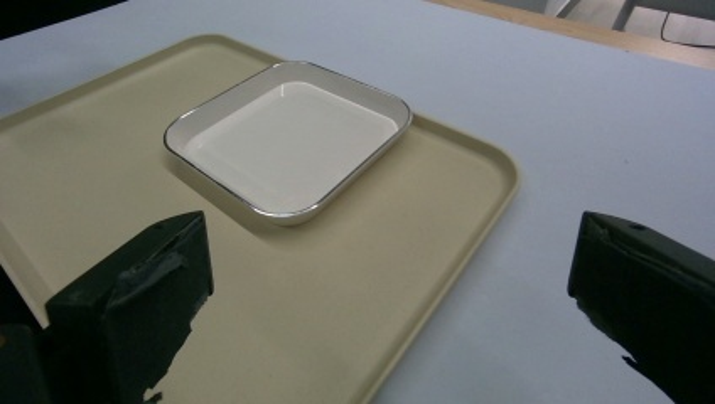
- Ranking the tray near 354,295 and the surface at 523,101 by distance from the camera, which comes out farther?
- Measured from the camera, the farther of the tray near 354,295 and the surface at 523,101 is the surface at 523,101.
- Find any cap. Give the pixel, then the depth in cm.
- This photo doesn't show any cap.
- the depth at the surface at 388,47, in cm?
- The camera is separated from the surface at 388,47 by 40.3 centimetres.
